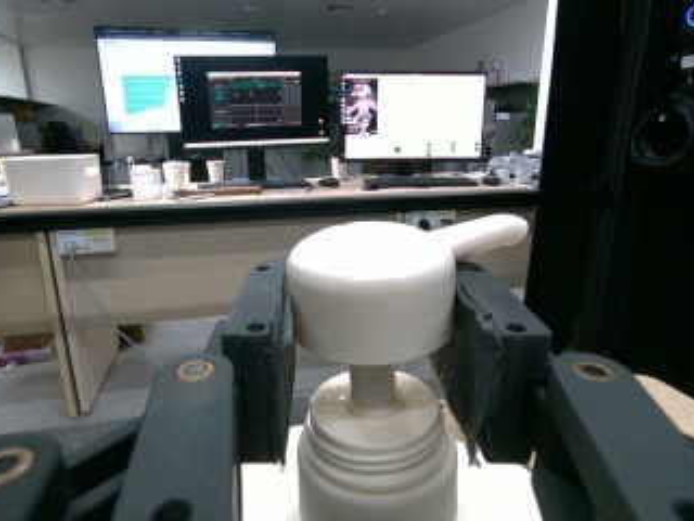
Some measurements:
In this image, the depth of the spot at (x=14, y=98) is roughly 5.0 m.
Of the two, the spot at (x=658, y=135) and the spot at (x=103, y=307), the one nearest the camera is the spot at (x=658, y=135).
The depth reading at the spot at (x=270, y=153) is 2.2 m.
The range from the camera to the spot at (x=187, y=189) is 1.8 m.
